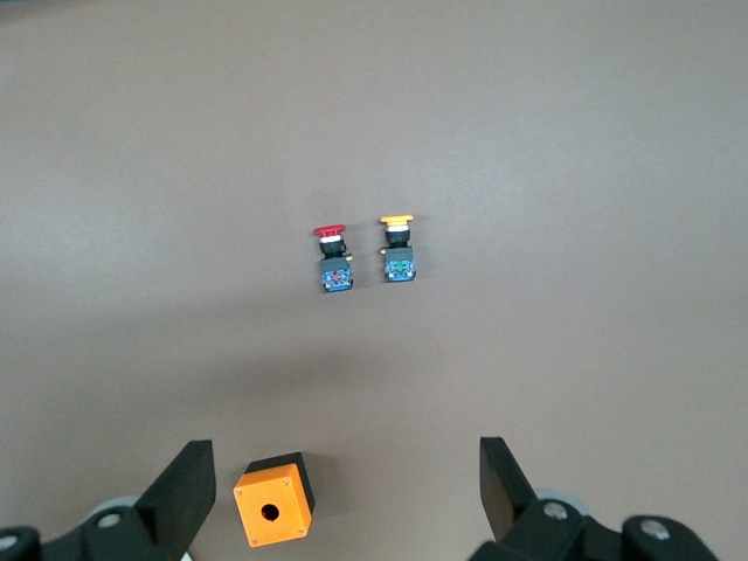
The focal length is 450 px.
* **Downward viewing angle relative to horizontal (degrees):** 83 deg
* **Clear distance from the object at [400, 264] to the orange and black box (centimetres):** 25.2 cm
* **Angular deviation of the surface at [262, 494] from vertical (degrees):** 88 deg
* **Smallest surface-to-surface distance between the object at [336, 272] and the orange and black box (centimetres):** 21.6 cm
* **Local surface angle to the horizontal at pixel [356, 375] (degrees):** 0 deg
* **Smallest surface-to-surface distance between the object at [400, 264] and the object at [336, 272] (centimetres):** 3.6 cm
